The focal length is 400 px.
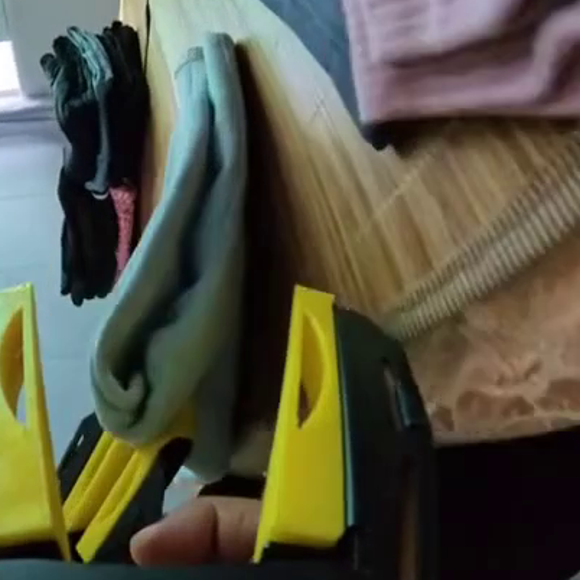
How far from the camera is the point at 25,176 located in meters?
1.834

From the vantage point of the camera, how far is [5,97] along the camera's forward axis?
1748mm

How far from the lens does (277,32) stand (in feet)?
0.610

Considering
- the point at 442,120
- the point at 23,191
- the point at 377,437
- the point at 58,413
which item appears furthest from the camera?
the point at 23,191

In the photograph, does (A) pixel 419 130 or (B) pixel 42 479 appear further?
(A) pixel 419 130

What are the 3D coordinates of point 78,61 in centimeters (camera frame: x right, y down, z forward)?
(-40.1, -48.2, 67.0)

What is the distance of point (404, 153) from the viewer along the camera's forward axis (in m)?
0.118

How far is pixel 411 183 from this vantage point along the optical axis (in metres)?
0.118

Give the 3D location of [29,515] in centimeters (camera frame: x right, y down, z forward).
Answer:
(-4.0, 3.8, 4.9)

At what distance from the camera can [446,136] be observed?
4.00 inches

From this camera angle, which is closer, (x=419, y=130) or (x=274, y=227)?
(x=419, y=130)

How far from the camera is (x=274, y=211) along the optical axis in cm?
20.8

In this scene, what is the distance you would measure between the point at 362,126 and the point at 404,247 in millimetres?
38

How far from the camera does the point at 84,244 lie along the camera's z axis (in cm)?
92.2

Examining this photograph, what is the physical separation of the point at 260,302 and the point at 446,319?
0.414ft

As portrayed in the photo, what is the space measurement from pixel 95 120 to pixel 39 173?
1641 millimetres

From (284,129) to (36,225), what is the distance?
6.604 feet

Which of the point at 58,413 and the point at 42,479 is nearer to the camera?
the point at 42,479

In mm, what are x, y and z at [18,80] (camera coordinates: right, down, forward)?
(-1397, -1195, 1676)

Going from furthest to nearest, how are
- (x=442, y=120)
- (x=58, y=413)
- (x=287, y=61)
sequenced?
(x=58, y=413), (x=287, y=61), (x=442, y=120)

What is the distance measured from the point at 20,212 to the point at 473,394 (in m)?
2.191

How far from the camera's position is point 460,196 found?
0.101m

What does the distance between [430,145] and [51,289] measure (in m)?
1.898
